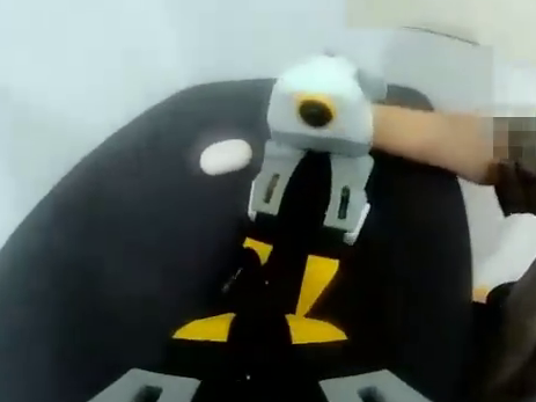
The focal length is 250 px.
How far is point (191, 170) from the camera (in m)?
0.313
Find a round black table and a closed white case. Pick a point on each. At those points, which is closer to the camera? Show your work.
Round black table: at (79, 265), depth ≈ 22.2 cm
Closed white case: at (226, 156), depth ≈ 28.1 cm
Comparison: 22.2 < 28.1
Answer: round black table
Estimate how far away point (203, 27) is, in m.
0.552
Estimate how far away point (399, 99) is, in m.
0.397
